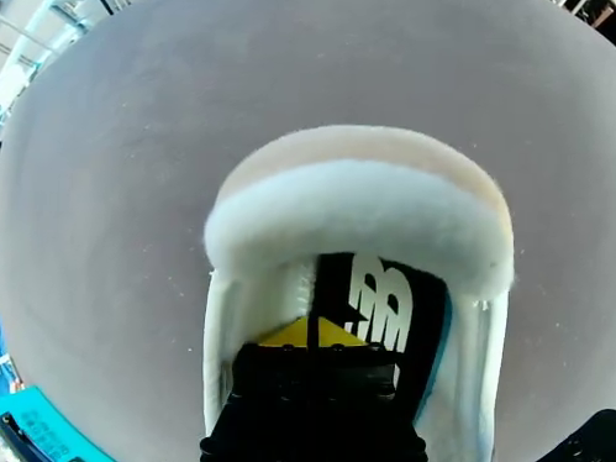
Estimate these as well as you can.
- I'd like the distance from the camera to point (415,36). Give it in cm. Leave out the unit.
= 13.7
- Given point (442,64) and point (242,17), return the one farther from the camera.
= point (242,17)
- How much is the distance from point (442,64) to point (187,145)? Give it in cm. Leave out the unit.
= 18.5
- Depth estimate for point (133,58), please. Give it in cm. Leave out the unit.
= 17.6
